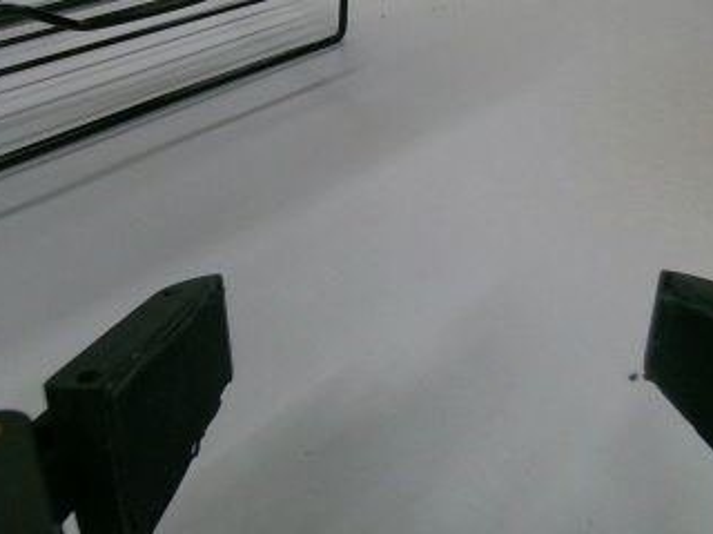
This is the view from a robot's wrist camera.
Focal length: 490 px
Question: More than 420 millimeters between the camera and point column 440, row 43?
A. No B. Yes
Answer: A

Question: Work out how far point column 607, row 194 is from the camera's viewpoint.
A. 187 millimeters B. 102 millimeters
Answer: A

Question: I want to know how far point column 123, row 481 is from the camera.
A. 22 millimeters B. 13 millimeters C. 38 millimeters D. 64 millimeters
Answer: D

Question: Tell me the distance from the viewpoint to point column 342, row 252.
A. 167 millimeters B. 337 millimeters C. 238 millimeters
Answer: A

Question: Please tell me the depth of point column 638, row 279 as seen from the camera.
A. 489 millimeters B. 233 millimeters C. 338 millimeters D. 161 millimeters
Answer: D

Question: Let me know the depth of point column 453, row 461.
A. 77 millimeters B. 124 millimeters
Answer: B

